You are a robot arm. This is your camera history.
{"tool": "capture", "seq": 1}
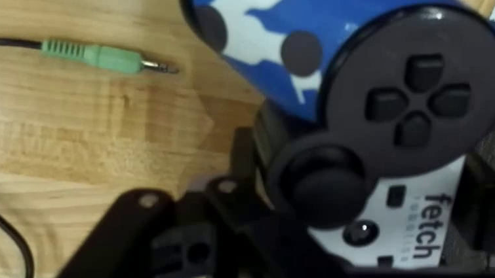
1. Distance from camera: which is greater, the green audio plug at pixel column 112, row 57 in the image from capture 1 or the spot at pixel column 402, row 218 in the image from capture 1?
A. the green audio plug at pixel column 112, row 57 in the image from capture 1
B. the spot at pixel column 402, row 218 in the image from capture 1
A
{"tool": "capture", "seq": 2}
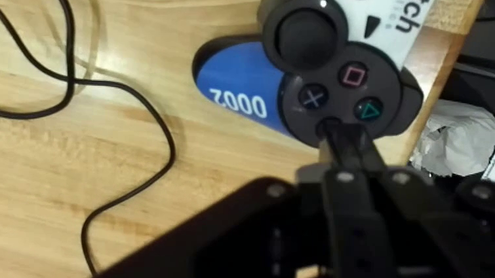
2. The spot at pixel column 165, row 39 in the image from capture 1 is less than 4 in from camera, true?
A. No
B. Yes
A
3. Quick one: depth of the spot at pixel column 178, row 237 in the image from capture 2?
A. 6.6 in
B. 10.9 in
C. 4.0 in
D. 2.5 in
C
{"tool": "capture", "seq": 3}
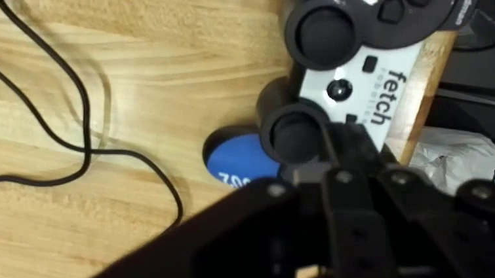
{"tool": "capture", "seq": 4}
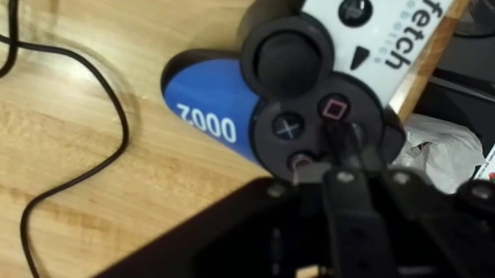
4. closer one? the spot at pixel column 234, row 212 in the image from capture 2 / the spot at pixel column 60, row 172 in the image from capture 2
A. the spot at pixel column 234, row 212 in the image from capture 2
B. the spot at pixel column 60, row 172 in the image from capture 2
A
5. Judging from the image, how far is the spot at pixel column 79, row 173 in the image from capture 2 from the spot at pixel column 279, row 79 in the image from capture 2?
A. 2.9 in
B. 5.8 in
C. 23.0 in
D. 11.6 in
B
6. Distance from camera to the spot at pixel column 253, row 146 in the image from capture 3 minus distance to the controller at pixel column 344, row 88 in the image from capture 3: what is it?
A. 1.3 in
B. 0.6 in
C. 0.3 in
A
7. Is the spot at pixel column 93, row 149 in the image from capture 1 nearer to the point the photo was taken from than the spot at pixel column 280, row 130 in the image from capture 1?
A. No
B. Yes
A
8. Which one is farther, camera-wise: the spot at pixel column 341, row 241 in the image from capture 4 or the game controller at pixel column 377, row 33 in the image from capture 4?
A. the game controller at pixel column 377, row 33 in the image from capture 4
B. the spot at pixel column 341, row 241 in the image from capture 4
A
